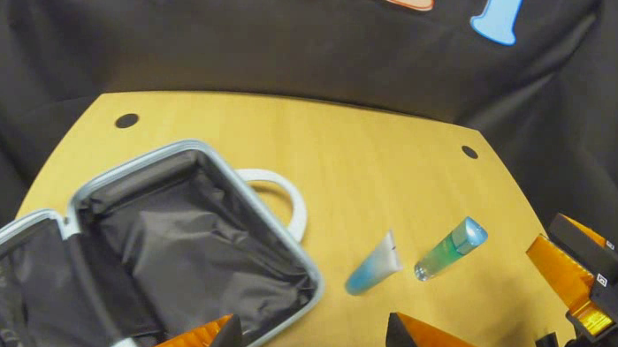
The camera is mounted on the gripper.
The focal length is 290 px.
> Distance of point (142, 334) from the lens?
19.2cm
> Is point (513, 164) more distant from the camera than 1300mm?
no
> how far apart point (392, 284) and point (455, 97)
56.7cm
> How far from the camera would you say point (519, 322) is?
31.6cm
